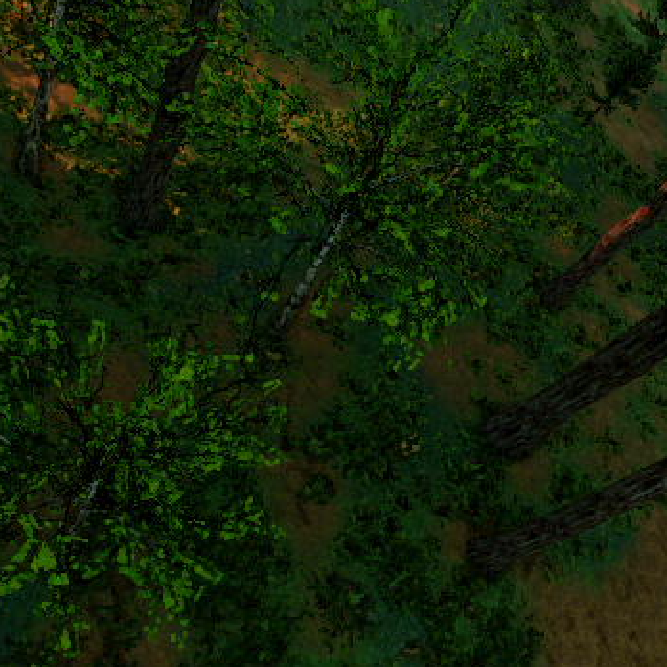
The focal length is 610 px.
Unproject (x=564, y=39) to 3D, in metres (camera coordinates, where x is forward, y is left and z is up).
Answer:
(28.18, -10.23, 12.58)

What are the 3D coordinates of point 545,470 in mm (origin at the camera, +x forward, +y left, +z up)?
(14800, -5382, -3516)

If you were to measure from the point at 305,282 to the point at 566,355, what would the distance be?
27.5 feet

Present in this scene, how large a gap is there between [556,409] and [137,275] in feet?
32.4

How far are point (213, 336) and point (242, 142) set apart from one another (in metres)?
5.62

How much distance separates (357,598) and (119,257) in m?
9.19

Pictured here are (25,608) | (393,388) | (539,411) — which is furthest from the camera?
(393,388)

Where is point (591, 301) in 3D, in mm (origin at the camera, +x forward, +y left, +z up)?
(19491, -8355, 910)

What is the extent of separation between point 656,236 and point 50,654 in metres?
23.3

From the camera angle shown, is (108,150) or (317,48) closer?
(108,150)

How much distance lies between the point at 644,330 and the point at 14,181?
1353 centimetres

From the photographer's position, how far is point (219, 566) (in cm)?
1084

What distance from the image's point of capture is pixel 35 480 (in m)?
6.04

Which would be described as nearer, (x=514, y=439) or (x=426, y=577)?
(x=426, y=577)

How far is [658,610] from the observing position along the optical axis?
13986 mm

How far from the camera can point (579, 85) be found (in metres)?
26.9

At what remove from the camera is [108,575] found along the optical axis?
32.9 feet

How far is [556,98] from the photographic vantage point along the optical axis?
985 inches

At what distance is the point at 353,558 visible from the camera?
11.9 metres

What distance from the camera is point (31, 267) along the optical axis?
13148 mm

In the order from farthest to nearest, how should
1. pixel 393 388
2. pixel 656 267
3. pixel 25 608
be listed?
1. pixel 656 267
2. pixel 393 388
3. pixel 25 608

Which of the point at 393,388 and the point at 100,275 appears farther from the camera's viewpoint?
the point at 393,388

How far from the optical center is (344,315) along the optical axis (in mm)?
16019
